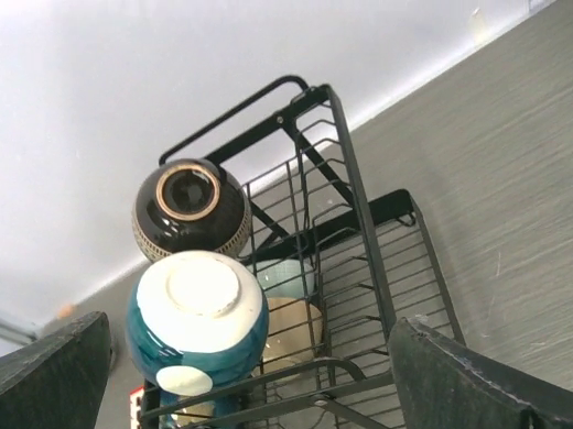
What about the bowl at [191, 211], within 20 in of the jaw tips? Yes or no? yes
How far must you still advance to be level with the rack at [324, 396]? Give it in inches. 1.8
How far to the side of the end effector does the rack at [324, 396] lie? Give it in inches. right by 1.7
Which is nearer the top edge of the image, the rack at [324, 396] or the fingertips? the fingertips
